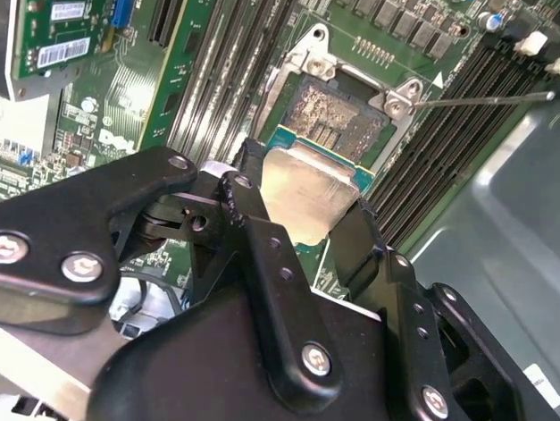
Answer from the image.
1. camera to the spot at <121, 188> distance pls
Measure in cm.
8.3cm, roughly.
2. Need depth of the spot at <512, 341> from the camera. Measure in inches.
Roughly 5.9in from the viewpoint.
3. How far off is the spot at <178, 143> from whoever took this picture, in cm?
Depth: 19.5cm.
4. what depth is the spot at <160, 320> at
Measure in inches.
The depth is 11.5in.
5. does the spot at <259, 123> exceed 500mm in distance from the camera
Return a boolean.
false
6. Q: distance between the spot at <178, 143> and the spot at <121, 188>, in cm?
11.8cm
